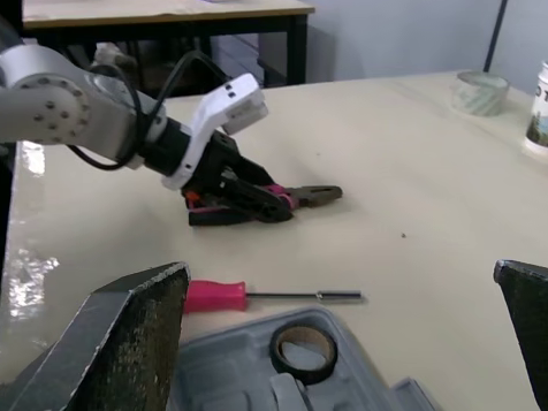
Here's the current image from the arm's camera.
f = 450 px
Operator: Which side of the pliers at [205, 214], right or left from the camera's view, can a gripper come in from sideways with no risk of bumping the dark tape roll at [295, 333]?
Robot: left
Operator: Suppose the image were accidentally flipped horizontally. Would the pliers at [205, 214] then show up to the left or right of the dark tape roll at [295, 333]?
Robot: right
